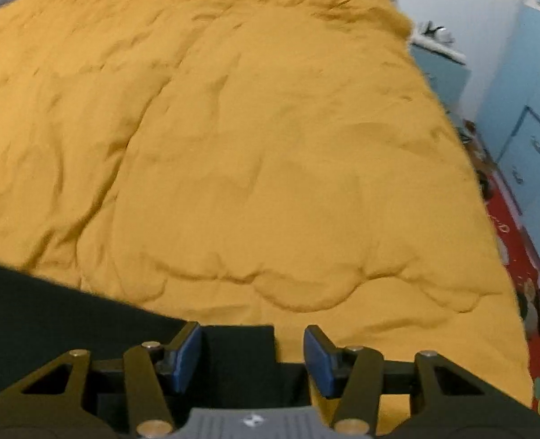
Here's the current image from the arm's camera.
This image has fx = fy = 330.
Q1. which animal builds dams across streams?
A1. the beaver

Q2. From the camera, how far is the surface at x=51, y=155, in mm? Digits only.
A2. 250

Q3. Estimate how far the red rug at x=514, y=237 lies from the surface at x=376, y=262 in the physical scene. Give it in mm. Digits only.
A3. 1282

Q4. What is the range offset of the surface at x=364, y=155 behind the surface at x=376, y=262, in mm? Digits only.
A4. 86

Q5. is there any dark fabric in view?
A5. Yes, there's a piece of dark cloth at the lower left.

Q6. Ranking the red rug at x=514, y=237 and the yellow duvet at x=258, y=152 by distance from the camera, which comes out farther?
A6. red rug

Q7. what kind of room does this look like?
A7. It looks like a bedroom, with a quilted cover spread out in front of the gripper.

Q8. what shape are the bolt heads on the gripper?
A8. They look round.

